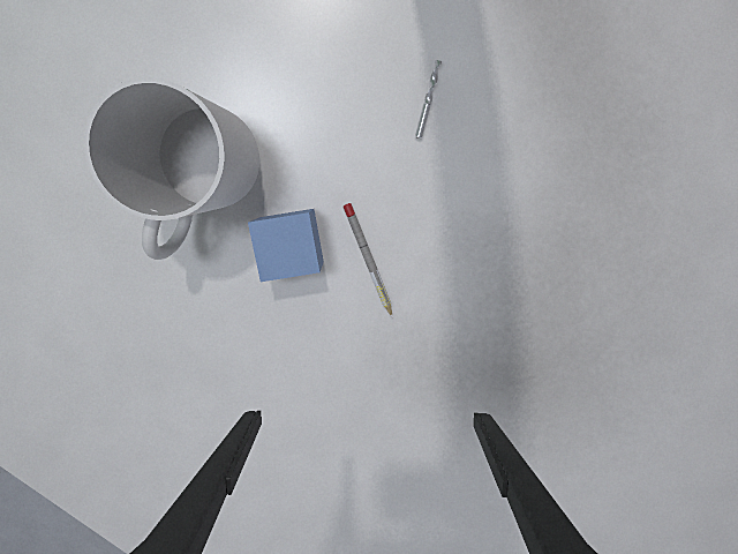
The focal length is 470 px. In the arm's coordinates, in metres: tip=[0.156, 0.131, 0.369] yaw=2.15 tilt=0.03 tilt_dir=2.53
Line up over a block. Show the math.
Block: pixel (286, 245)
Where the gripper would land: (359, 264)
Error right in the image: about -0.058 m
Error up in the image: about 0.024 m
Image right, in the arm's axes = (cos(yaw), sin(yaw)) = (cos(2.15), sin(2.15)) = (-0.547, 0.837)
Image up, in the arm's axes = (-sin(yaw), cos(yaw)) = (-0.837, -0.547)
Move = error right * image right + error up * image up = -0.058 * (-0.547, 0.837) + 0.024 * (-0.837, -0.547) = (0.012, -0.062) m
Goal = tip + move = (0.156, 0.131) + (0.012, -0.062) = (0.168, 0.069) m
Distance to move = sqrt(0.012^2 + (-0.062)^2) = 0.063 m
Lined up to begin with (within 0.02 m)? 0.063 >= 0.02, so no
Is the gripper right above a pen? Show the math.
Pen: pixel (368, 256)
Where the gripper would land: (359, 264)
Error right in the image: about 0.008 m
Error up in the image: about 0.008 m
Image right, in the arm's axes = (cos(yaw), sin(yaw)) = (cos(2.15), sin(2.15)) = (-0.547, 0.837)
Image up, in the arm's axes = (-sin(yaw), cos(yaw)) = (-0.837, -0.547)
Move = error right * image right + error up * image up = 0.008 * (-0.547, 0.837) + 0.008 * (-0.837, -0.547) = (-0.011, 0.002) m
Goal = tip + move = (0.156, 0.131) + (-0.011, 0.002) = (0.145, 0.133) m
Distance to move = sqrt((-0.011)^2 + 0.002^2) = 0.011 m
Lined up (within 0.02 m)? 0.011 < 0.02, so yes
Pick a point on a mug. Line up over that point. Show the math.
Mug: pixel (167, 156)
Where the gripper would land: (359, 264)
Error right in the image: about -0.162 m
Error up in the image: about 0.093 m
Image right, in the arm's axes = (cos(yaw), sin(yaw)) = (cos(2.15), sin(2.15)) = (-0.547, 0.837)
Image up, in the arm's axes = (-sin(yaw), cos(yaw)) = (-0.837, -0.547)
Move = error right * image right + error up * image up = -0.162 * (-0.547, 0.837) + 0.093 * (-0.837, -0.547) = (0.011, -0.186) m
Goal = tip + move = (0.156, 0.131) + (0.011, -0.186) = (0.167, -0.055) m
Distance to move = sqrt(0.011^2 + (-0.186)^2) = 0.186 m
Lined up to begin with (within 0.02 m)? 0.186 >= 0.02, so no
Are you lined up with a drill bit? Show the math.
Drill bit: pixel (427, 102)
Where the gripper would land: (359, 264)
Error right in the image: about 0.056 m
Error up in the image: about 0.139 m
Image right, in the arm's axes = (cos(yaw), sin(yaw)) = (cos(2.15), sin(2.15)) = (-0.547, 0.837)
Image up, in the arm's axes = (-sin(yaw), cos(yaw)) = (-0.837, -0.547)
Move = error right * image right + error up * image up = 0.056 * (-0.547, 0.837) + 0.139 * (-0.837, -0.547) = (-0.147, -0.029) m
Goal = tip + move = (0.156, 0.131) + (-0.147, -0.029) = (0.009, 0.102) m
Distance to move = sqrt((-0.147)^2 + (-0.029)^2) = 0.150 m
Lined up (within 0.02 m)? 0.150 >= 0.02, so no
